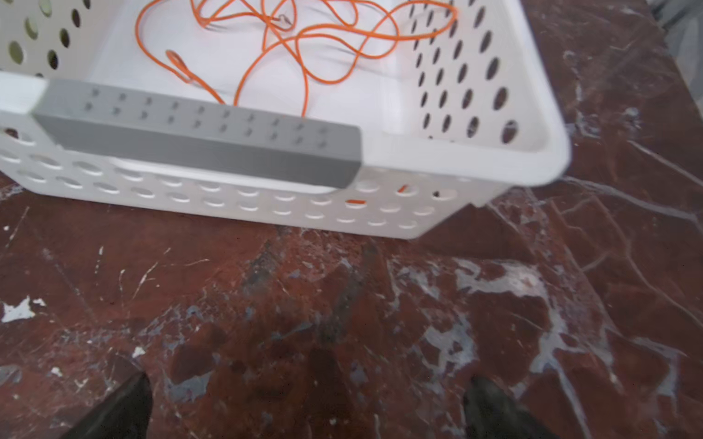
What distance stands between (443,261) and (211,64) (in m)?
0.173

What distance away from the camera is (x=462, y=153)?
0.092m

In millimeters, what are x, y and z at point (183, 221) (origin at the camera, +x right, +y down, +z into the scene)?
(-84, 1, 143)

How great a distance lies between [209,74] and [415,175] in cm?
15.1

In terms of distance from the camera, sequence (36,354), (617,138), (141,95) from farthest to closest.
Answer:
(617,138), (36,354), (141,95)

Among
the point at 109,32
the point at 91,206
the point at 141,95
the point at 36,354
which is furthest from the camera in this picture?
the point at 109,32

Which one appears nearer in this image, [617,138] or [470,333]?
[470,333]

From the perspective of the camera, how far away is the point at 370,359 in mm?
145

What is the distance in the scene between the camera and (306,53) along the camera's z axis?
0.671ft

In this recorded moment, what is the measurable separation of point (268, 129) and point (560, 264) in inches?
7.36

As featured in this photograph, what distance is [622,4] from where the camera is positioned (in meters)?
0.348

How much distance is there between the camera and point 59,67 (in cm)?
13.2

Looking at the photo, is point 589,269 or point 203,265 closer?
point 203,265

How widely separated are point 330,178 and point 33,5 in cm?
15.4

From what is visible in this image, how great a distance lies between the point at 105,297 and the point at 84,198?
0.044 metres

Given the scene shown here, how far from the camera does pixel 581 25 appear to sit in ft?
1.029

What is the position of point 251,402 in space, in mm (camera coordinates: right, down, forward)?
(-41, 70, 125)

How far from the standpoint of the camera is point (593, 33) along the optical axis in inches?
12.27

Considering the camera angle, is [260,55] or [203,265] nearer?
[203,265]

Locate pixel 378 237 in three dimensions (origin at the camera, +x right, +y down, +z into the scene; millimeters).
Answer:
(13, 9, 170)

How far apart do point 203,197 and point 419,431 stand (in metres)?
0.131

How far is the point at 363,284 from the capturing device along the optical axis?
158mm

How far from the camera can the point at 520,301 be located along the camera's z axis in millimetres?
179
